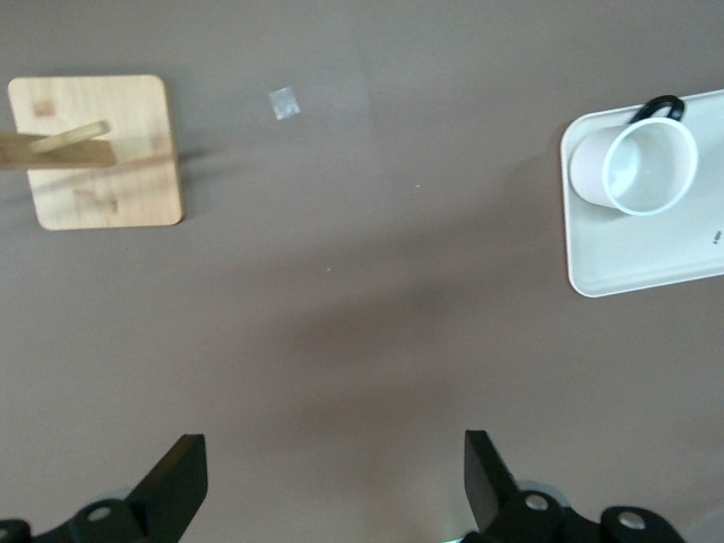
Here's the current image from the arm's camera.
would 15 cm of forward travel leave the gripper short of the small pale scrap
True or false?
True
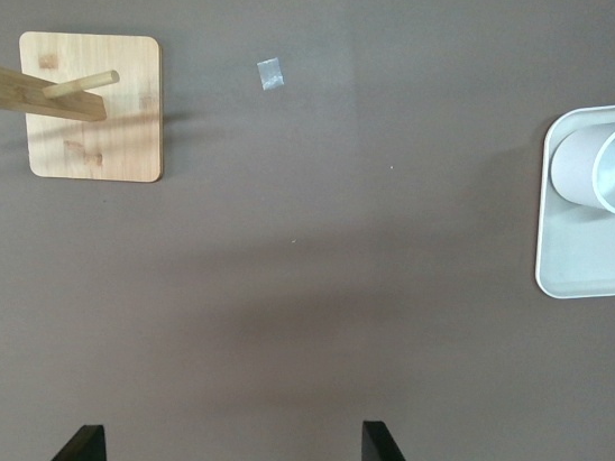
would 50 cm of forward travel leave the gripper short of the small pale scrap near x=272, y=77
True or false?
False
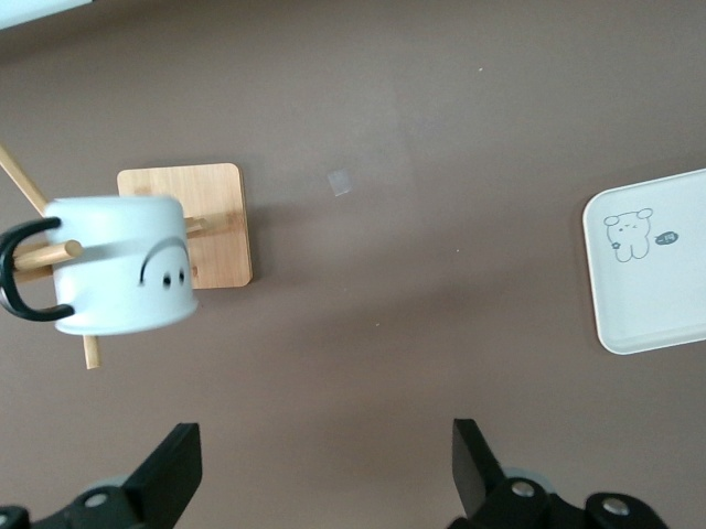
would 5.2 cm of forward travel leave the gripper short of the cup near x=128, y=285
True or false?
True
